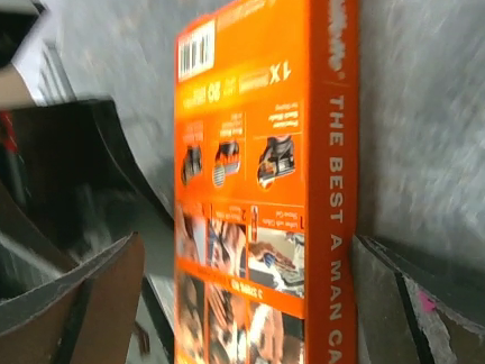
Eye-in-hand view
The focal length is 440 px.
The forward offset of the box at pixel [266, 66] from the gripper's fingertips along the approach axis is 50 millimeters.
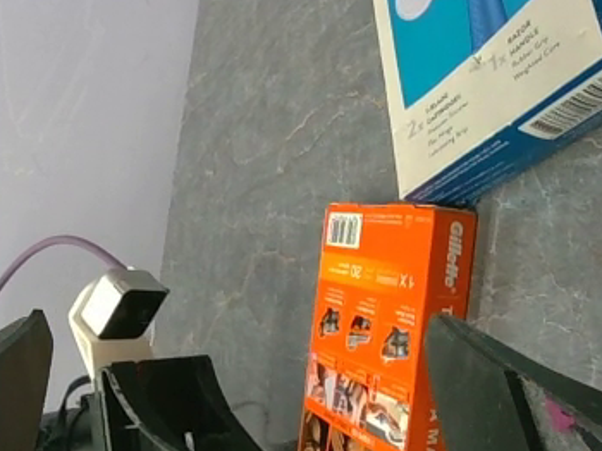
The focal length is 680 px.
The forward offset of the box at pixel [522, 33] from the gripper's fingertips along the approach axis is 130 millimeters.
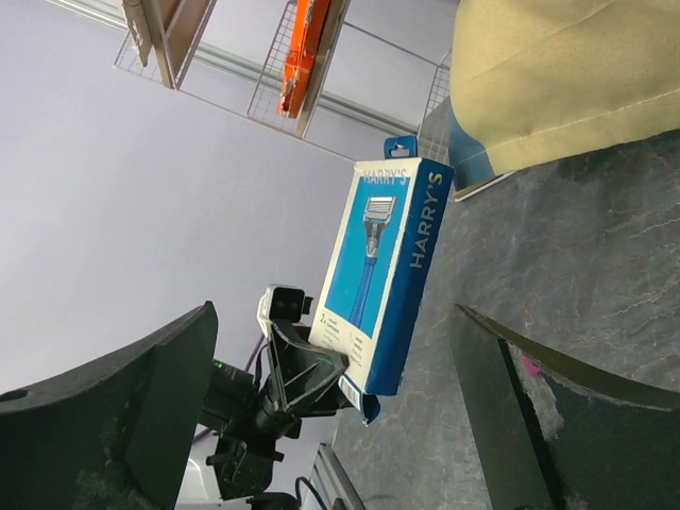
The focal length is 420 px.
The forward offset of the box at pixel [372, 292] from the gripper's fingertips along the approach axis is 118 millimeters.
